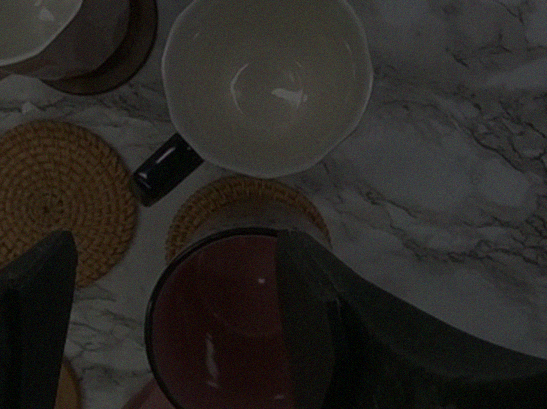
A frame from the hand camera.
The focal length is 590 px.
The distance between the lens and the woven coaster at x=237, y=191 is 35.2 cm.
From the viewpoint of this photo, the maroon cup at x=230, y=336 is 34.6 cm away.
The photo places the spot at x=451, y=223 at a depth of 36.1 cm.
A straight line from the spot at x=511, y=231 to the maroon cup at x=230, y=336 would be 17.5 cm long.
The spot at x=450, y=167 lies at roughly 35.7 cm from the camera.
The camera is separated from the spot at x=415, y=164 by 35.6 cm.
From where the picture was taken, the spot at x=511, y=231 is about 36.2 cm away.
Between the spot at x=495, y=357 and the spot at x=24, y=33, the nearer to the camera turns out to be the spot at x=495, y=357.
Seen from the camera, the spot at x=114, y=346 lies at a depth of 36.6 cm.
